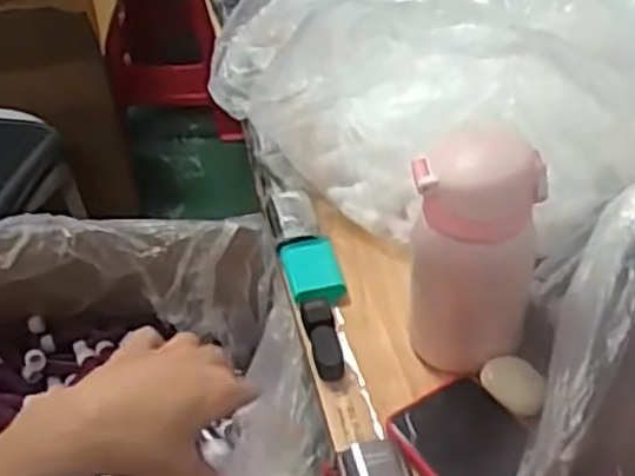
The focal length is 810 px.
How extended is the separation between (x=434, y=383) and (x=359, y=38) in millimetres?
263

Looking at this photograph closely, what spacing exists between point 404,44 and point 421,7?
63mm

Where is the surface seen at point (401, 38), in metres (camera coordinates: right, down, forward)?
(0.064, -0.152, 0.620)

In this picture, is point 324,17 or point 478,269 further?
point 324,17

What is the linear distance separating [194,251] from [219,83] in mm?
199

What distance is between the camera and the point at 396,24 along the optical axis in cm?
59.0

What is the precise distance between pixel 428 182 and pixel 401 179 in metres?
0.191

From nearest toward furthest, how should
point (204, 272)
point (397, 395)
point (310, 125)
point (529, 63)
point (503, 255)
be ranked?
point (503, 255), point (397, 395), point (529, 63), point (310, 125), point (204, 272)

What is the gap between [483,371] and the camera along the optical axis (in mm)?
551

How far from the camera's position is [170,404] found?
412mm

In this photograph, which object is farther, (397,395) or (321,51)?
(321,51)

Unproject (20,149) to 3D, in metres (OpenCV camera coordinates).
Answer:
(-0.515, -0.154, 1.390)

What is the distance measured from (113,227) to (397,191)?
347mm

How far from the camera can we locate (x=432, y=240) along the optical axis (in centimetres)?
53.0

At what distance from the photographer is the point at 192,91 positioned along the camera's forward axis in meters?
1.966

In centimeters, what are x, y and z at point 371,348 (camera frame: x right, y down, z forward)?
(4.0, 8.2, 60.4)

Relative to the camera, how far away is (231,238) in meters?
0.880

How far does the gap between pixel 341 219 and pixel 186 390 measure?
0.309 metres

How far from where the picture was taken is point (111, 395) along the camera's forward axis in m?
0.415

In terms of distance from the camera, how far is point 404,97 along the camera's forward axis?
70.7cm

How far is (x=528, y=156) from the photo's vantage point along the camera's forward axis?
1.601 feet

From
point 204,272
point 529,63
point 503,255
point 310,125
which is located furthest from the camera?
point 204,272

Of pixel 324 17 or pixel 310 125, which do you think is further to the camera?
pixel 310 125
